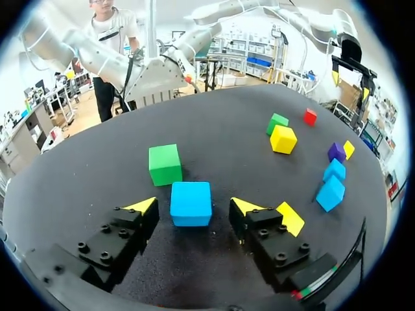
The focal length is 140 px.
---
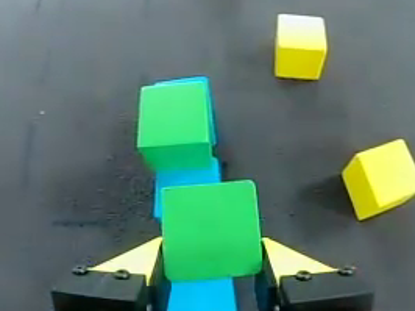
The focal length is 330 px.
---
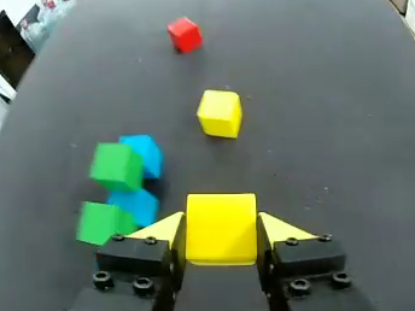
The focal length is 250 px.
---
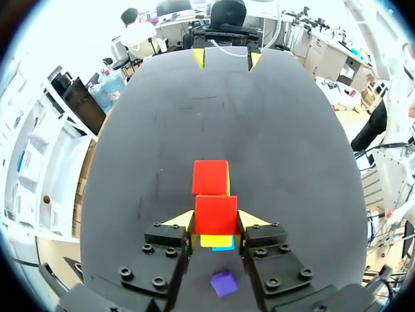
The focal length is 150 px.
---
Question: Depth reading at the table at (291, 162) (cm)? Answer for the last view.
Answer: 24.4 cm

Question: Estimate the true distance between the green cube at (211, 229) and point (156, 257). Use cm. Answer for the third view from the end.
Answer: 1.9 cm

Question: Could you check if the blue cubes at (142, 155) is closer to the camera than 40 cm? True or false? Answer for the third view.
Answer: true

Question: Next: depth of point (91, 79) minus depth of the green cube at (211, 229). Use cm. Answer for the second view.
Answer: 12.4 cm

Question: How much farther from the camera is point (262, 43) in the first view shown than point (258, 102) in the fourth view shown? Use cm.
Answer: 267.1 cm

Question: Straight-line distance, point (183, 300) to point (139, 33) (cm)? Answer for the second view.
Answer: 19.4 cm

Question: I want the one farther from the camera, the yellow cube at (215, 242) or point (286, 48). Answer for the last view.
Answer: point (286, 48)

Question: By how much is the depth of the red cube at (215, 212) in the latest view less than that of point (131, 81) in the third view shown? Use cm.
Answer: 20.7 cm

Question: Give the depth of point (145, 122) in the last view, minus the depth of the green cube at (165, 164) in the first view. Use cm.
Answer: 20.2 cm

